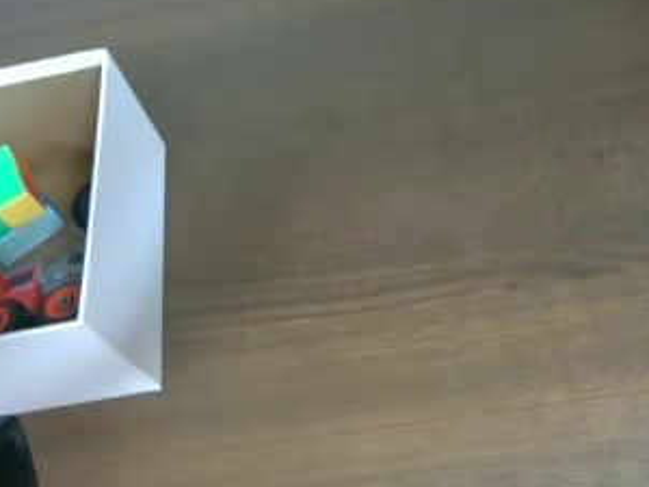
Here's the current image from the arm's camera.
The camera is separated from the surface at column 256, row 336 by 43.9 centimeters.
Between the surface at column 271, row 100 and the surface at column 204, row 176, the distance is 7.9 centimeters.
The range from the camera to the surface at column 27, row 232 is 48.4 centimeters.
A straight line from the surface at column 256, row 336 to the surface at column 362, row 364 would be 6.9 centimeters long.
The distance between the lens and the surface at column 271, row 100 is 52.9 centimeters.
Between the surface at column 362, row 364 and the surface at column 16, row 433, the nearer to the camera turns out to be the surface at column 16, row 433.
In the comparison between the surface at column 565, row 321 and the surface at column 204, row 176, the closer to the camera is the surface at column 565, row 321.
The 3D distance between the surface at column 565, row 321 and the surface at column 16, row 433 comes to 35.8 centimeters.
